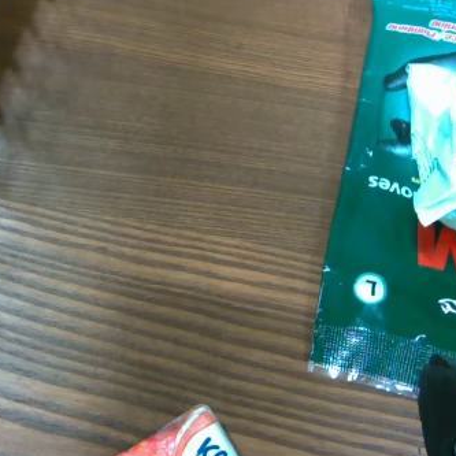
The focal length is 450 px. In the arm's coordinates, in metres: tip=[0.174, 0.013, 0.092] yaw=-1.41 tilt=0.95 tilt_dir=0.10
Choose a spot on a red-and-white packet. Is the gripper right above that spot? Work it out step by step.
Red-and-white packet: at (189, 448)
Where the gripper would land: (163, 421)
Error right in the image ≈ 0.010 m
Error up in the image ≈ -0.011 m
Image right, in the arm's axes = (cos(yaw), sin(yaw)) = (cos(-1.41), sin(-1.41)) = (0.160, -0.987)
Image up, in the arm's axes = (-sin(yaw), cos(yaw)) = (0.987, 0.160)
Move = error right × image right + error up × image up = 0.010 × (0.160, -0.987) + (-0.011) × (0.987, 0.160) = (-0.009, -0.012) m
New position = tip + move = (0.174, 0.013) + (-0.009, -0.012) = (0.165, 0.001) m
Distance to move = √((-0.009)² + (-0.012)²) = 0.015 m
Lined up (within 0.02 m)? 0.015 < 0.02, so yes
